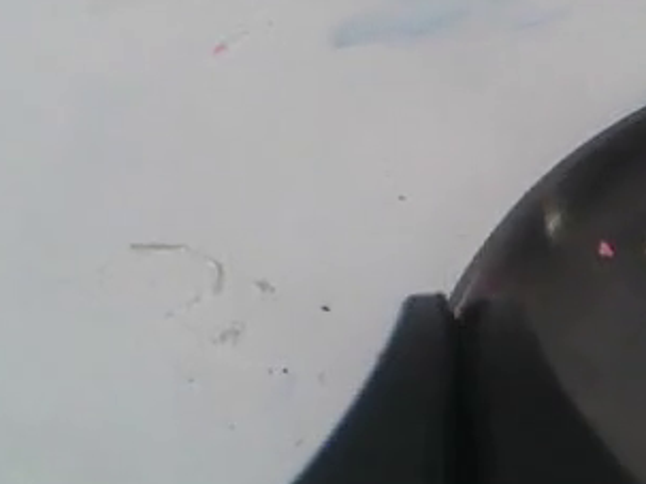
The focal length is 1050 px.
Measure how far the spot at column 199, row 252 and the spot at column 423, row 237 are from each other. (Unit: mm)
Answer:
~67 mm
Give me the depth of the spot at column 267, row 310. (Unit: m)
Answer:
~0.307 m
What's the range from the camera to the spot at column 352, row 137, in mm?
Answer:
~331 mm
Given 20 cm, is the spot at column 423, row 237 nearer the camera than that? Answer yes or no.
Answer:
no
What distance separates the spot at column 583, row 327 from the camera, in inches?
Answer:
~10.9 in
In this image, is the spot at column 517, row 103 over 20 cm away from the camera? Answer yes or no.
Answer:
yes
